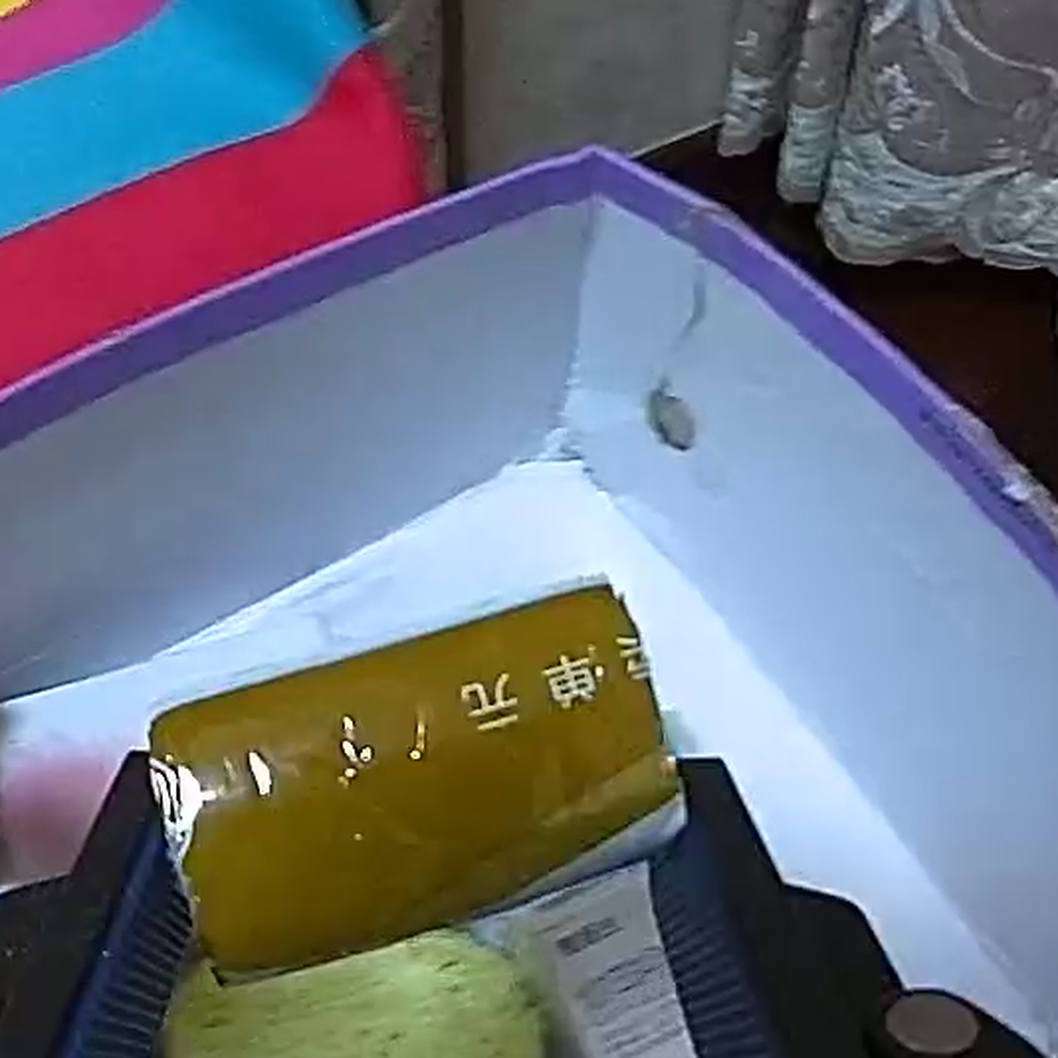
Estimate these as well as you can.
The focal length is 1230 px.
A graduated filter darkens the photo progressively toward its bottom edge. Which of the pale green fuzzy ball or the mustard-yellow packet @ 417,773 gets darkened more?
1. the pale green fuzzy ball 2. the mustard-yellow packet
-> 1
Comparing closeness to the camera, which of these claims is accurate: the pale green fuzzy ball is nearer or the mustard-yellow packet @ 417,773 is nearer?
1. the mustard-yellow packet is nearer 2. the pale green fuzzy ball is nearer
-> 1
